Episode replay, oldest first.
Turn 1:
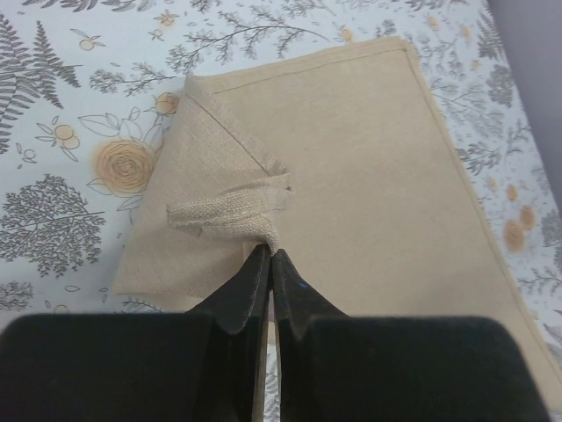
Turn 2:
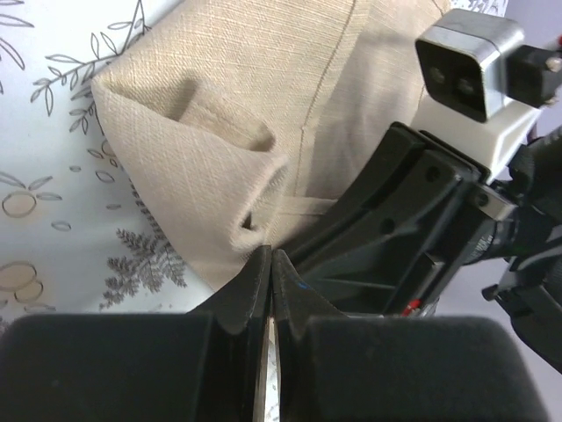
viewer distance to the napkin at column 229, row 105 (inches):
5.0
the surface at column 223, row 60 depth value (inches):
5.5
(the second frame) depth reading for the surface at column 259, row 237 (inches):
5.1
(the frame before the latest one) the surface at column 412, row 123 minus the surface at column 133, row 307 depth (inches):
5.2
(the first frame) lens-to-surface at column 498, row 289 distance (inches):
14.9
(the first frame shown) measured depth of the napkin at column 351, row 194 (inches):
12.3
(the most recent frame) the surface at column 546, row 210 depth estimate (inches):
8.0
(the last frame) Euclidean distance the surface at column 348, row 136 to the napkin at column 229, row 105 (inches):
5.0
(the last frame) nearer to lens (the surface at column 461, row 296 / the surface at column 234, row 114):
surface at column 234, row 114
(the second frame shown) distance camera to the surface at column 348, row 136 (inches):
9.2
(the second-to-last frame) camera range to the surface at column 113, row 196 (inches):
9.1
